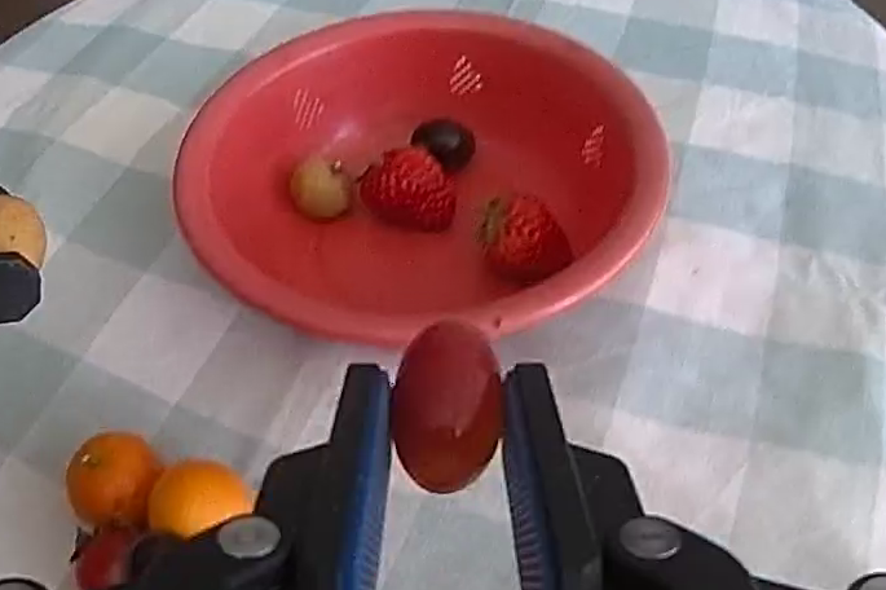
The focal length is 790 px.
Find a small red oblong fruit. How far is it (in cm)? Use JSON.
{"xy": [449, 384], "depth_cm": 11.9}
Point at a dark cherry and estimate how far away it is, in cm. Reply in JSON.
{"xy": [441, 139], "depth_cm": 36.6}
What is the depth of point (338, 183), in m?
0.349
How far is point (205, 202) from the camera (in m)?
0.295
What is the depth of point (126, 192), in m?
0.383
